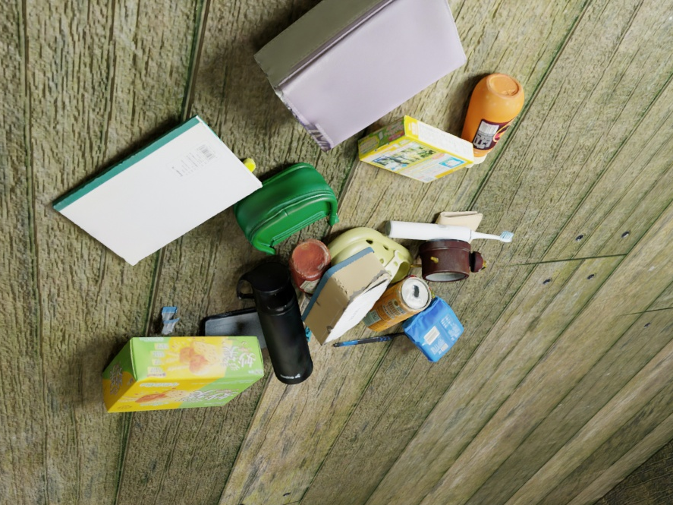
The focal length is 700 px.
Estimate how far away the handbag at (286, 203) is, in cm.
93.4
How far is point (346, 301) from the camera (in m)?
0.964
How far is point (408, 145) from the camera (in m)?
0.918
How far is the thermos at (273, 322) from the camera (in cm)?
110.5
